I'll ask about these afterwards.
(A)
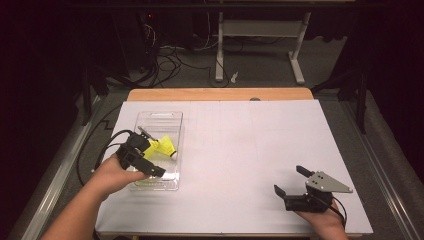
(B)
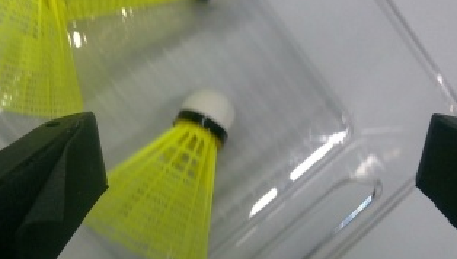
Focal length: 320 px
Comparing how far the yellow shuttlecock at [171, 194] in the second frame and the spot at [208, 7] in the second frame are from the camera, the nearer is the yellow shuttlecock at [171, 194] in the second frame.
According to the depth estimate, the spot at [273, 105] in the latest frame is 17.8 centimeters from the camera.
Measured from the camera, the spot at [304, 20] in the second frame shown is 18.2 centimeters away.
